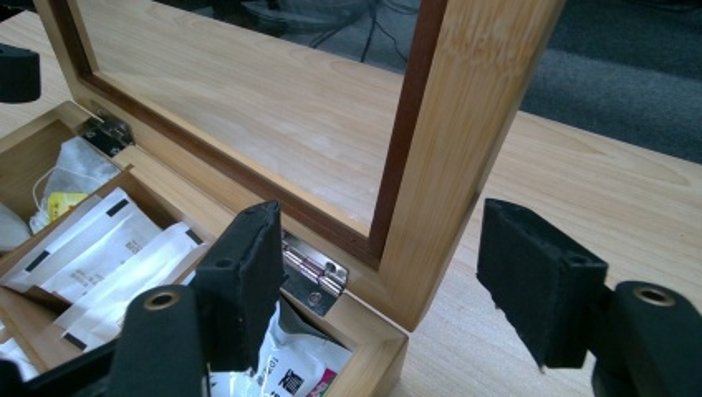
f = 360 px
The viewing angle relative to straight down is 36 deg.
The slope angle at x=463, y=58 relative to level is 72 deg.
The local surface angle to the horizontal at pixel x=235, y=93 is 1 deg.
